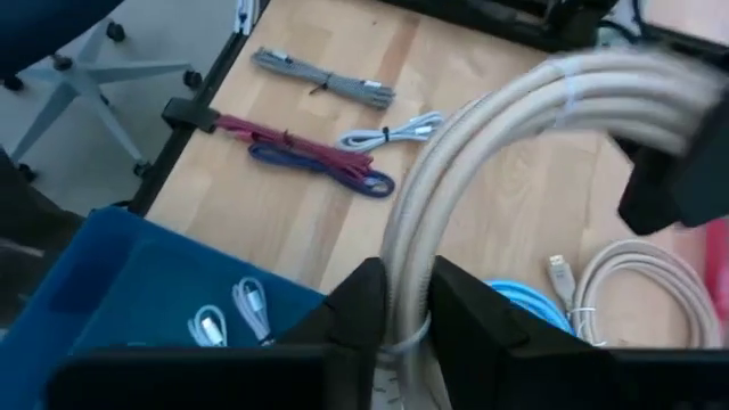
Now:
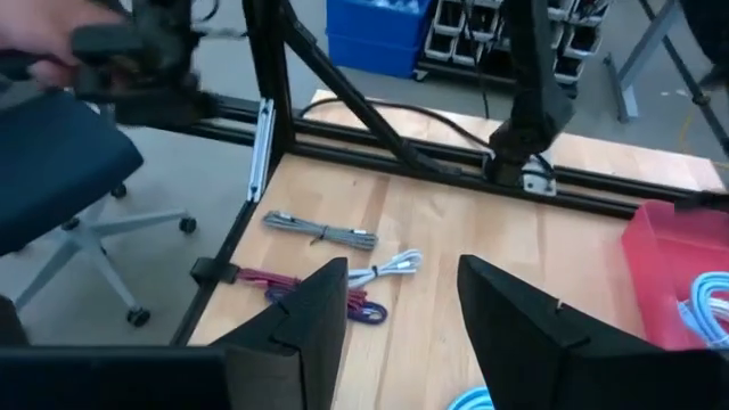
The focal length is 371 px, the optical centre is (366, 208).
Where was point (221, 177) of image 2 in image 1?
[229, 27]
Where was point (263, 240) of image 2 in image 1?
[252, 83]
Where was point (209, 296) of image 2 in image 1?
[183, 145]
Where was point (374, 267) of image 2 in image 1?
[385, 128]
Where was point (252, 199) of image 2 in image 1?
[241, 31]
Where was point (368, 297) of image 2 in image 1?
[373, 165]
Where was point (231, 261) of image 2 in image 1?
[211, 105]
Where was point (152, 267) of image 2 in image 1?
[156, 122]
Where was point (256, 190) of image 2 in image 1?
[246, 19]
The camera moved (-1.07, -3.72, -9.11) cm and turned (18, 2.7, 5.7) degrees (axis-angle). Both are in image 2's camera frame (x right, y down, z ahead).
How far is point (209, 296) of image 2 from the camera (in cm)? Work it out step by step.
Same point in image 1: (183, 145)
Lens distortion: small
Corrected for the turn = (183, 145) rotated by (-18, -2.7, -5.7) degrees = (160, 282)
Disparity in x = 160 − 209 = -49 px
Pixels from centre = 160 − 366 = -206 px
Depth = (focal length × move right − pixels from centre × move ahead) ÷ disparity = (371 × (-1.07) − (-206) × (-9.11)) ÷ (-49) = (-396.97 − 1876.66) ÷ (-49) = -2273.63 ÷ (-49) = 46.4 cm
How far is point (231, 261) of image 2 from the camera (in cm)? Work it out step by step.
Same point in image 1: (211, 105)
Lens distortion: small
Corrected for the turn = (211, 105) rotated by (-18, -2.7, -5.7) degrees = (191, 240)
Disparity in x = 191 − 231 = -40 px
Pixels from centre = 191 − 366 = -175 px
Depth = (focal length × move right − pixels from centre × move ahead) ÷ disparity = (371 × (-1.07) − (-175) × (-9.11)) ÷ (-40) = (-396.97 − 1594.25) ÷ (-40) = -1991.22 ÷ (-40) = 49.8 cm
